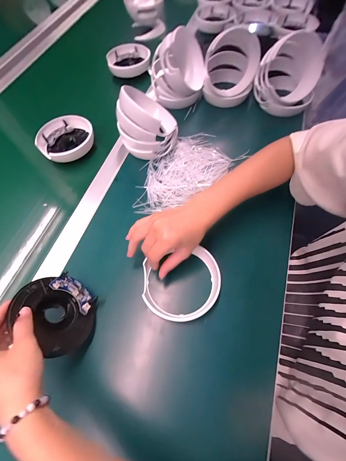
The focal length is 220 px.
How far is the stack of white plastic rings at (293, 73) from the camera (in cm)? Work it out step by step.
Edge pixels: (304, 30), (273, 115)
Actual size ≈ 19.7 cm
Apparent size = √((304 - 273)² + (115 - 30)²) = 90 px
Depth = focal length · actual size / apparent size = 220 · 19.7 / 90 = 48.2 cm
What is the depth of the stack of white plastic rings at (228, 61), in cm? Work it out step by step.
Edge pixels: (235, 25), (229, 107)
Actual size ≈ 18.6 cm
Apparent size = √((235 - 229)² + (107 - 25)²) = 82 px
Depth = focal length · actual size / apparent size = 220 · 18.6 / 82 = 49.9 cm
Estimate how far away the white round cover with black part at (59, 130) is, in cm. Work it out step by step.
Edge pixels: (34, 139), (94, 139)
Actual size ≈ 12.9 cm
Apparent size = 94 - 34 = 60 px
Depth = focal length · actual size / apparent size = 220 · 12.9 / 60 = 47.3 cm
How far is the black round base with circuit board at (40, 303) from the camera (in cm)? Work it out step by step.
Edge pixels: (3, 321), (95, 320)
Actual size ≈ 12.3 cm
Apparent size = √((95 - 3)² + (321 - 320)²) = 92 px
Depth = focal length · actual size / apparent size = 220 · 12.3 / 92 = 29.4 cm
